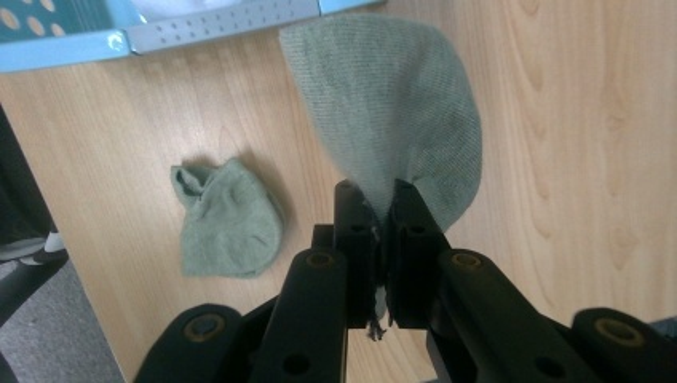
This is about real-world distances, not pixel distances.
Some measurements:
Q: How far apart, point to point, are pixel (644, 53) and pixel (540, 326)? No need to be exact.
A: 30 centimeters
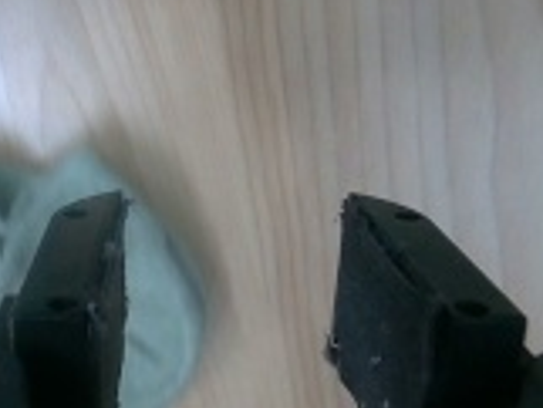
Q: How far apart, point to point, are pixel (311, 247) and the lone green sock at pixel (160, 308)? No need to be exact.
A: 5 centimeters
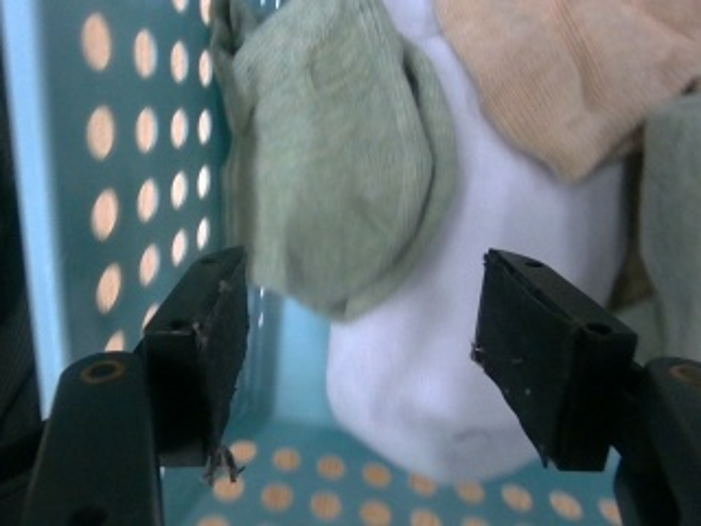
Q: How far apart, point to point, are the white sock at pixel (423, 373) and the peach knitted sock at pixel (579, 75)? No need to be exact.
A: 9 centimeters
